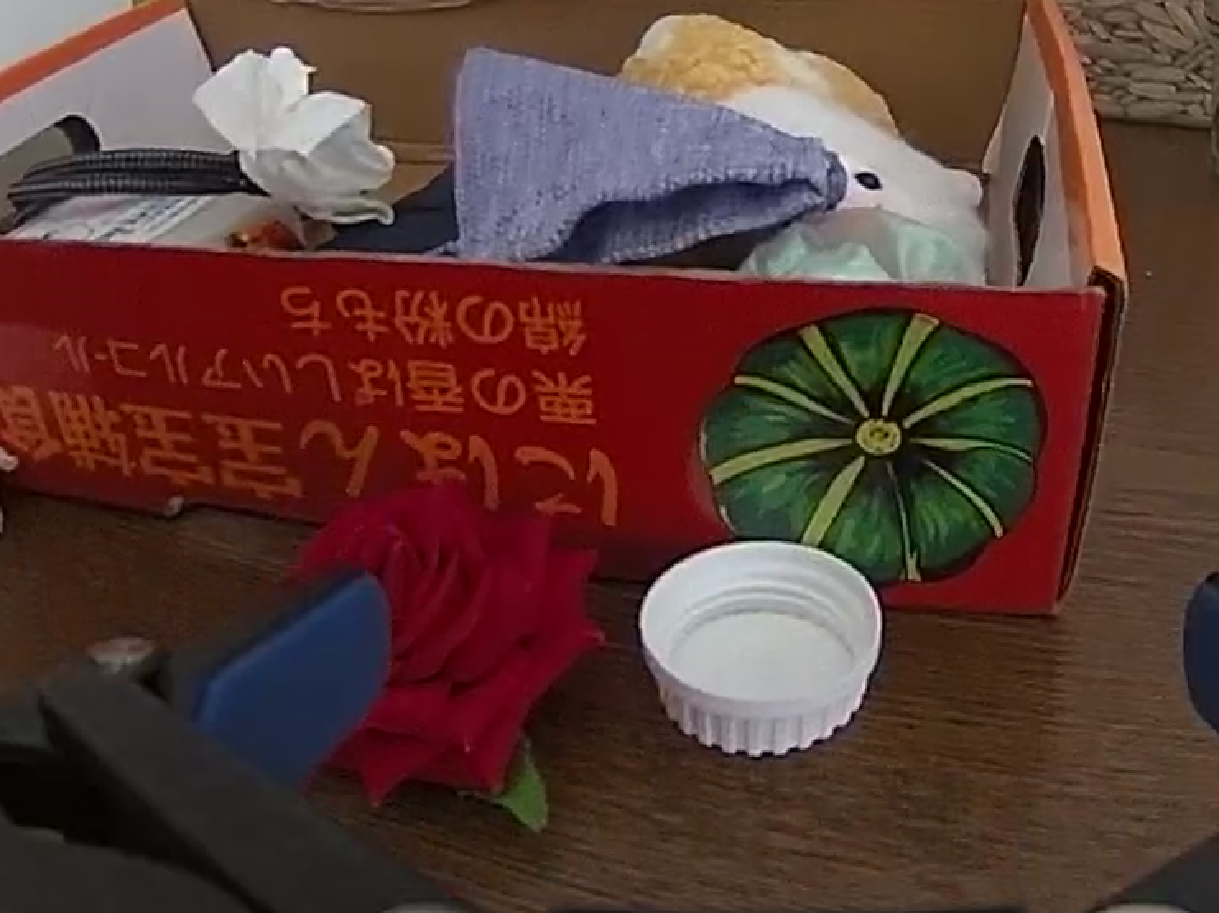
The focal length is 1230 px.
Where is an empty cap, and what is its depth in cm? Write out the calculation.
Location: (760, 640)
Edge pixels: (642, 648), (882, 648)
Size in pixels = 882 - 642 = 240 px
Actual size ~ 4.0 cm
Depth = focal length * actual size / size in pixels = 1230 * 4.0 / 240 = 20.5 cm
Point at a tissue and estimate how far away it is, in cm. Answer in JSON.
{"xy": [293, 122], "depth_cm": 28.2}
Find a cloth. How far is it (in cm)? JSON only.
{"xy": [619, 166], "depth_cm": 25.2}
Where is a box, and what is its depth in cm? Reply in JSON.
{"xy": [459, 403], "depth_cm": 21.7}
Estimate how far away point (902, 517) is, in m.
0.216
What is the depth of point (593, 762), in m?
0.194
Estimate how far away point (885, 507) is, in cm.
21.6
